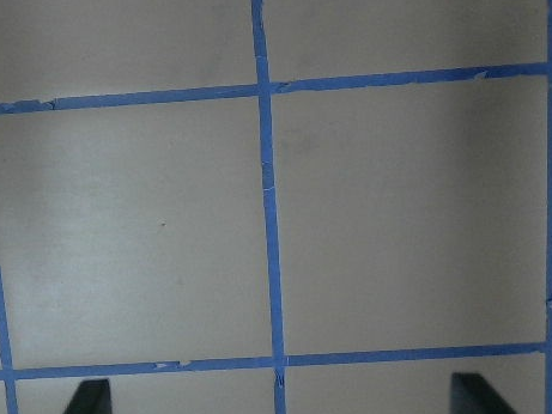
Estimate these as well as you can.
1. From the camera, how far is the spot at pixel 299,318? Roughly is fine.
50 cm.
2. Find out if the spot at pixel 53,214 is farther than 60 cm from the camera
No.
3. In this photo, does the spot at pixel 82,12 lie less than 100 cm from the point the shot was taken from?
Yes.
